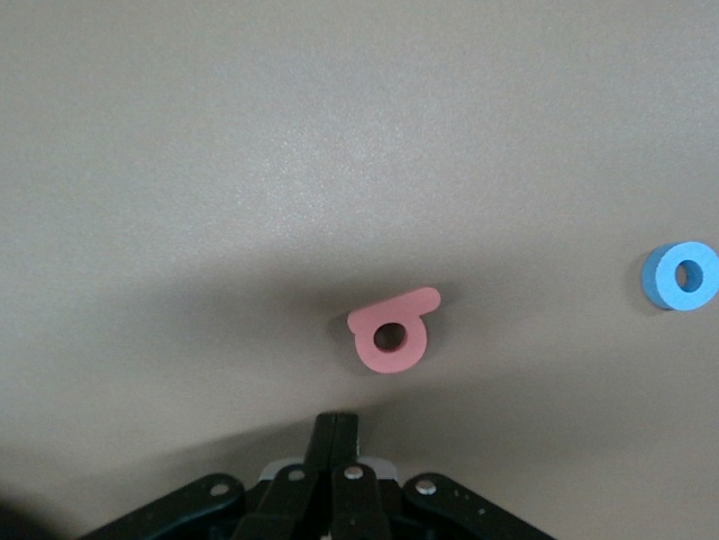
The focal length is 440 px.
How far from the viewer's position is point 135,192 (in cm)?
14.6

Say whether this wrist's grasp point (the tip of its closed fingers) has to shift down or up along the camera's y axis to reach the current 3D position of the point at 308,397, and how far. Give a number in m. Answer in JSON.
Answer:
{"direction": "up", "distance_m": 0.018}

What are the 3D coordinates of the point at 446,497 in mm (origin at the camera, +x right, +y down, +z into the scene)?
(20, 54, 105)

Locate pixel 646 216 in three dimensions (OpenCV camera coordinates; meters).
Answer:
(0.104, -0.021, 0.158)

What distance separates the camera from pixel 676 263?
153 mm

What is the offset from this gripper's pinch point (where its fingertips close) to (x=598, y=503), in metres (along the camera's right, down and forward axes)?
(0.100, 0.025, 0.001)

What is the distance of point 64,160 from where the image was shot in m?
0.14

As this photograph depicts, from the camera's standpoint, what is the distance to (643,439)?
0.539ft

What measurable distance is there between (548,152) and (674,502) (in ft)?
0.47

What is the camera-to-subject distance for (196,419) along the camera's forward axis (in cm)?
15.4

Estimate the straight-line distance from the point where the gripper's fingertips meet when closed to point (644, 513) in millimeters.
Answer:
123

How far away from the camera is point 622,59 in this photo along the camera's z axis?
0.501 ft

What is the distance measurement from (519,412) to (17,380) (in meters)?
0.18

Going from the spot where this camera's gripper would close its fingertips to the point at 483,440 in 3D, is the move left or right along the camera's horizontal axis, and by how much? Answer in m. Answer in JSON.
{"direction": "right", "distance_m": 0.055}

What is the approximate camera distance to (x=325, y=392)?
0.511ft

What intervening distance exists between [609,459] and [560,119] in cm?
12.8

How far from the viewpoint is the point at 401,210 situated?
0.15 meters

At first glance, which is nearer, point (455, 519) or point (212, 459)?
point (455, 519)

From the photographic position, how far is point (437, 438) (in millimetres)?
159

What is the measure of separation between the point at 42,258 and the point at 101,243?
2.1cm

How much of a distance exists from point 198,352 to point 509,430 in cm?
11.6

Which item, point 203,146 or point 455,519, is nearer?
point 455,519

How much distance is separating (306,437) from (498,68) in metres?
0.15

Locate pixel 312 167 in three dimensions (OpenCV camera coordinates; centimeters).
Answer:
(-1.7, -3.7, 14.9)
